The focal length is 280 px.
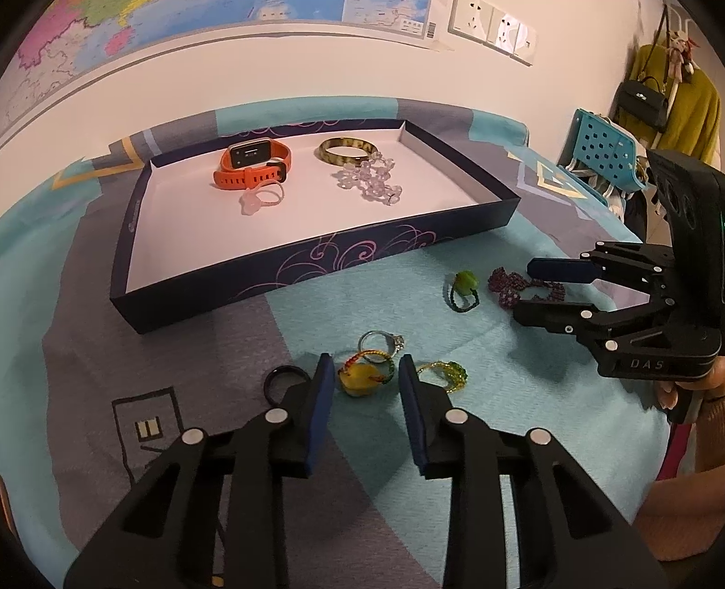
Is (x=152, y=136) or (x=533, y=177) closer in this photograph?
(x=152, y=136)

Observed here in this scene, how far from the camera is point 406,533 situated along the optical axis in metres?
0.084

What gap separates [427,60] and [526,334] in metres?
0.423

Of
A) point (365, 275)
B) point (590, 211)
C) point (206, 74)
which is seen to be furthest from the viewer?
point (590, 211)

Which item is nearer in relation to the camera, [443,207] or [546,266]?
[546,266]

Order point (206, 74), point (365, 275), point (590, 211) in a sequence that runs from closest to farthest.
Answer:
point (365, 275), point (206, 74), point (590, 211)

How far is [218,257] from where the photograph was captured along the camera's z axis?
0.161 m

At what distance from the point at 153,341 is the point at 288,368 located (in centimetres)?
7.9

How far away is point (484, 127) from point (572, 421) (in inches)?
20.66

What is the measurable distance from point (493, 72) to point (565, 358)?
527mm

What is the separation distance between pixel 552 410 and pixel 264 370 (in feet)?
0.515

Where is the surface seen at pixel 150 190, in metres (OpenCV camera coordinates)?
(-0.193, -0.094, 0.189)

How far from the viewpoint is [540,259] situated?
0.179m

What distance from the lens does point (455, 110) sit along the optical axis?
1.294ft

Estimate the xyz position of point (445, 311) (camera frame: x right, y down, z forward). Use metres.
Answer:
(0.048, 0.010, 0.159)

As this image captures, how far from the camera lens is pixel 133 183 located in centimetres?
21.4

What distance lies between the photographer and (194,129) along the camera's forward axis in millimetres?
243

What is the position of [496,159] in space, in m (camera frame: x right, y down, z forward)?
(0.197, -0.199, 0.347)

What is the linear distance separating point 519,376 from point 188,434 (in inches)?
6.20

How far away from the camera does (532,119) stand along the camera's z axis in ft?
1.628

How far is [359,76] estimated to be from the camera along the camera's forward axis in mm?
305

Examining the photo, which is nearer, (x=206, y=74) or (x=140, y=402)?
(x=140, y=402)

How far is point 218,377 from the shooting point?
0.385 feet
